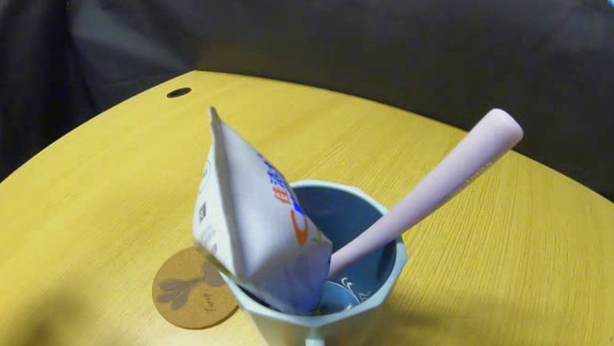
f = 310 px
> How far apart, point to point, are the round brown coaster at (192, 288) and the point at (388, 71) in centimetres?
The Euclidean distance from the round brown coaster at (192, 288) to the point at (388, 71) measures 43.7 cm.
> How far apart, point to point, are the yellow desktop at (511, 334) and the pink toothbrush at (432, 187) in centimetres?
The Euclidean distance from the yellow desktop at (511, 334) to the pink toothbrush at (432, 187) measures 16.7 cm.
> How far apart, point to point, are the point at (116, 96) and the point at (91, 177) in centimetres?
The Euclidean distance from the point at (116, 96) to the point at (91, 177) measures 57.8 cm.
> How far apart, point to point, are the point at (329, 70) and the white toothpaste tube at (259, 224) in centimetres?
The Euclidean distance from the point at (329, 70) to the white toothpaste tube at (259, 224) measures 49.1 cm.
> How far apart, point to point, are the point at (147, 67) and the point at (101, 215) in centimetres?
The Euclidean distance from the point at (147, 67) to the point at (101, 215) measures 58.6 cm.
